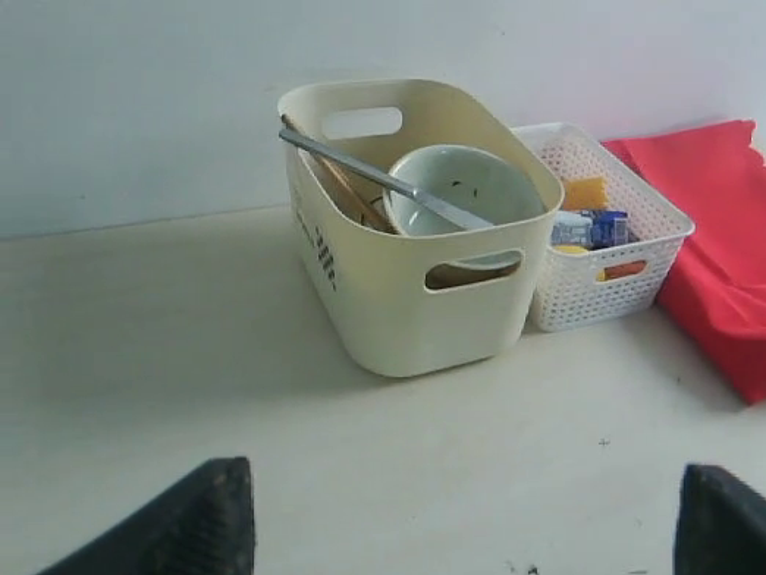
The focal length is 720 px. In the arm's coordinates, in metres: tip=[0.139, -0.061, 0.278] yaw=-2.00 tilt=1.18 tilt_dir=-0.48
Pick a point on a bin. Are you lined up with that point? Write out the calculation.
Bin: at (389, 301)
Going straight down, the gripper lands: below the picture
Gap right in the picture ≈ -0.029 m
Gap up in the picture ≈ 0.309 m
Picture right, in the arm's axes = (cos(yaw), sin(yaw)) = (cos(-2.00), sin(-2.00)) = (-0.416, -0.909)
Picture up, in the arm's axes = (-sin(yaw), cos(yaw)) = (0.909, -0.416)
Move = gap right * picture right + gap up * picture up = -0.029 * (-0.416, -0.909) + 0.309 * (0.909, -0.416) = (0.293, -0.102) m
New position = tip + move = (0.139, -0.061) + (0.293, -0.102) = (0.432, -0.163) m
Distance to move = sqrt(0.293^2 + (-0.102)^2) = 0.310 m
Lined up (within 0.02 m)? 0.310 >= 0.02, so no
